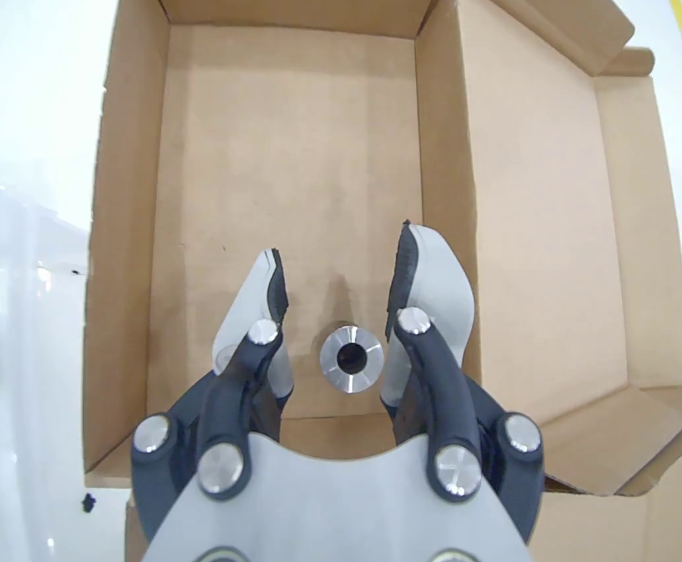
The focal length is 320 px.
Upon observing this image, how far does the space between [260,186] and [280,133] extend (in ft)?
0.15

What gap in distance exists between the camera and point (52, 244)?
227mm

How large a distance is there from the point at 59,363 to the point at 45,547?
136mm

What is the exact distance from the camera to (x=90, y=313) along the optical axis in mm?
168

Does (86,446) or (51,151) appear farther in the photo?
(51,151)

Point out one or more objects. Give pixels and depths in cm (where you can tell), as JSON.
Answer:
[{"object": "cardboard box", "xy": [285, 112], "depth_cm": 24.0}, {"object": "shiny silver ring", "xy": [351, 360]}]

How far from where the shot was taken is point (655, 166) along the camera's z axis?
27.3 centimetres

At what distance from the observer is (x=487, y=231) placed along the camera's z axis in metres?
0.19

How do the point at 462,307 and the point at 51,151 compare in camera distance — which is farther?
the point at 51,151

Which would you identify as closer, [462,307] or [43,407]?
[462,307]

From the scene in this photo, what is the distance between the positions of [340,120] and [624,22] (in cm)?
26.4

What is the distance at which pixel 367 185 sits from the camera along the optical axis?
0.24 metres

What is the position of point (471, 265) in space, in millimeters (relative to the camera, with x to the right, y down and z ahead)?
(79, -9, 190)

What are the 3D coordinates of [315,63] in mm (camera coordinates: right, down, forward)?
(-23, -178, 242)

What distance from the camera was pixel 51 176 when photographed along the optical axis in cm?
22.9

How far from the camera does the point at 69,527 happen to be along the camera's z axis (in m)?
0.23

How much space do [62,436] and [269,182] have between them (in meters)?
0.23

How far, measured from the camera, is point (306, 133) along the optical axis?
0.791 ft
